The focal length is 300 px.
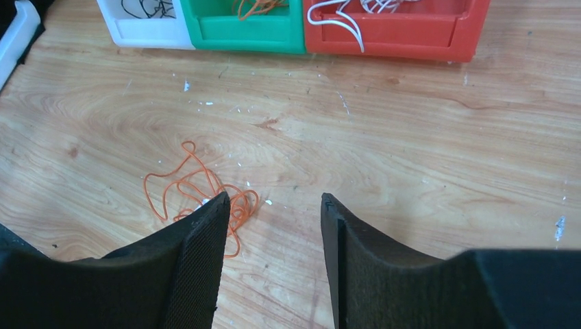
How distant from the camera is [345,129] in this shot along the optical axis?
240mm

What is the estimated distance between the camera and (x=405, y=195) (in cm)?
20.9

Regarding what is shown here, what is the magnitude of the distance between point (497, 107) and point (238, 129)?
0.678 ft

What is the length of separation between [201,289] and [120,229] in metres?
0.247

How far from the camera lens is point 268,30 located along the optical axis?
0.246 meters

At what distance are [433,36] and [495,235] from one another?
0.134 m

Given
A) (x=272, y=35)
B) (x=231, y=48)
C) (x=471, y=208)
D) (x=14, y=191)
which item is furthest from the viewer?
(x=14, y=191)

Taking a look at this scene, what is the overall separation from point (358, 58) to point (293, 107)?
7.0 centimetres

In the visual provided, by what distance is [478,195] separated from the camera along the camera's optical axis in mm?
193

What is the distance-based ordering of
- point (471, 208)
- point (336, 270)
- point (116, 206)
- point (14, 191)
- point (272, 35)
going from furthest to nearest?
1. point (14, 191)
2. point (116, 206)
3. point (272, 35)
4. point (471, 208)
5. point (336, 270)

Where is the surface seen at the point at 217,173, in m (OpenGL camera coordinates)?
(-0.065, -0.010, -0.273)

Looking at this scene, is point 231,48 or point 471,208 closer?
point 471,208

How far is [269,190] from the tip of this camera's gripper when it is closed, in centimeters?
10.0

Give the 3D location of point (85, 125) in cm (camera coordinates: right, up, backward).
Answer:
(-25.4, 4.7, -36.7)

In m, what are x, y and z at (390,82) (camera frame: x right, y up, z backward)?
(0.083, 0.065, -0.237)

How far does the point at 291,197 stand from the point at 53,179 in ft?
1.038

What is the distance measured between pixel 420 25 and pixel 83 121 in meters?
0.390

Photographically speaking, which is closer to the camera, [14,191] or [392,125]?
[392,125]

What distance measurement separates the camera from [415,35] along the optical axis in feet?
0.653

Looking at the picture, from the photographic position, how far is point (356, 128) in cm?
23.6

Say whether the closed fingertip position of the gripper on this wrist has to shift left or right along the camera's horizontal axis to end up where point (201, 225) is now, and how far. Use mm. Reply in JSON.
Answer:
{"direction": "left", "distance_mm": 23}

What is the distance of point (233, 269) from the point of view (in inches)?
9.46

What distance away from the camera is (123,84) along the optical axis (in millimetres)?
361

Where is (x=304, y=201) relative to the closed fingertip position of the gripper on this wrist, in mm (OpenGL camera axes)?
(19, -12, -86)

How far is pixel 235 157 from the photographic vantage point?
10.66 inches

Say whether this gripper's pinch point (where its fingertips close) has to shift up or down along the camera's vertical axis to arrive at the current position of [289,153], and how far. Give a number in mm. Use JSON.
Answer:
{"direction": "up", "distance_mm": 27}

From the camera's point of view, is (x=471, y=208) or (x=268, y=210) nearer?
(x=471, y=208)
